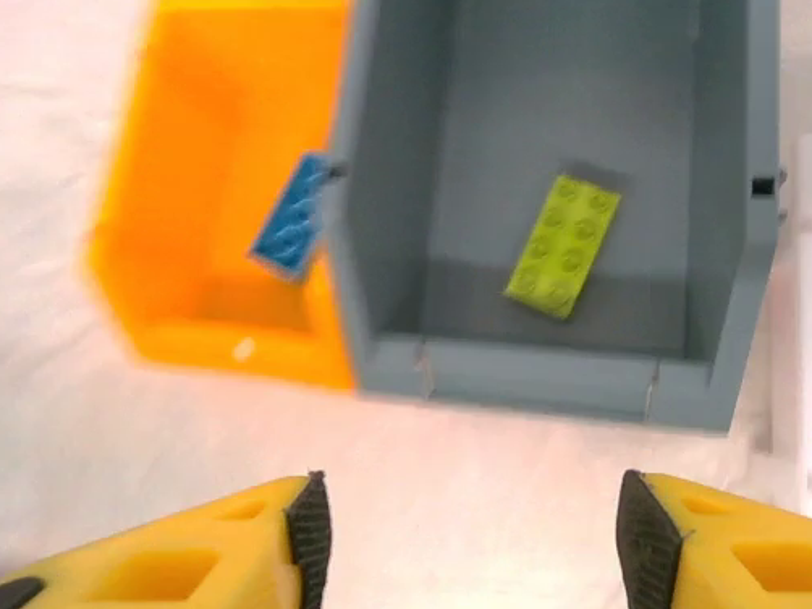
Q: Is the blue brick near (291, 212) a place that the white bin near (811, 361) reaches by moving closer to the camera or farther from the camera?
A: farther
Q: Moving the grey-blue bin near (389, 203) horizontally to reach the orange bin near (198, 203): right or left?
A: left
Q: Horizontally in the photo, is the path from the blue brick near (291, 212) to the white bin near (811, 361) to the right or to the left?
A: right
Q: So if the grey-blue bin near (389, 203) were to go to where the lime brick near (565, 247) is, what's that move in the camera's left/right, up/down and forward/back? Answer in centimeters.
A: 7.8 cm right / 1.7 cm down / 3.3 cm forward
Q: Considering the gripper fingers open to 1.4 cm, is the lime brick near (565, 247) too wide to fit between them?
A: yes
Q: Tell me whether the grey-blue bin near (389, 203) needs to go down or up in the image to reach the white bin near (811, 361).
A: down
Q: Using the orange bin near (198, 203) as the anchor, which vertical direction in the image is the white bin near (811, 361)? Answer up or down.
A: down
